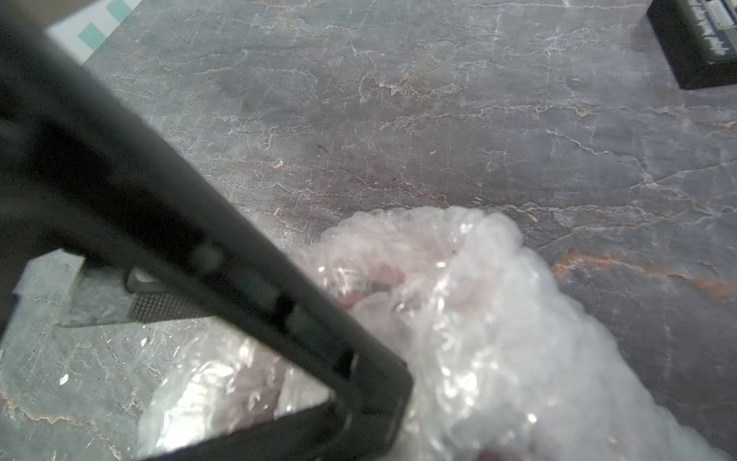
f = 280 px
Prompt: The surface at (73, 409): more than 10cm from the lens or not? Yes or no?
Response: Yes

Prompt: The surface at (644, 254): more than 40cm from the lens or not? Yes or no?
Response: No

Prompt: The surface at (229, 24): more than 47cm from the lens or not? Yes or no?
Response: No

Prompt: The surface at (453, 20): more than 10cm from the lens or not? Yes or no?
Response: Yes

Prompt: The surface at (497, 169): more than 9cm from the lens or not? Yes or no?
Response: Yes

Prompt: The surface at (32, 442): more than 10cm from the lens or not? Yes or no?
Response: Yes

